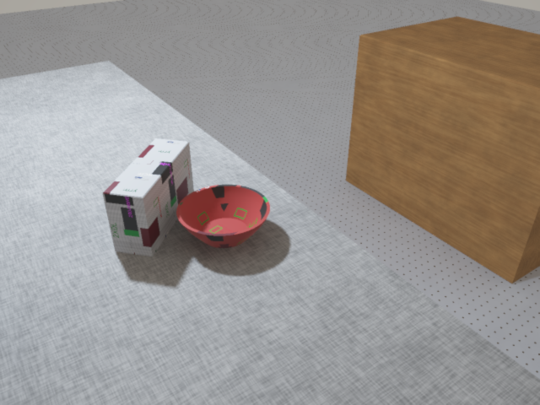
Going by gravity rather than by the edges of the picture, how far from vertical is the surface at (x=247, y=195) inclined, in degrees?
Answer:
29
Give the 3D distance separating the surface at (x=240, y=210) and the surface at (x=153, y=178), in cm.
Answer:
9.6
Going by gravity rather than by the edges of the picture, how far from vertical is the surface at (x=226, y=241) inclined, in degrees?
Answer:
35
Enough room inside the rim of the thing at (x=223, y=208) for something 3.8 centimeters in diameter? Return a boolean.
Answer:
true
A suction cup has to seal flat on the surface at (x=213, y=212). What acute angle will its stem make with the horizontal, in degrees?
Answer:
39
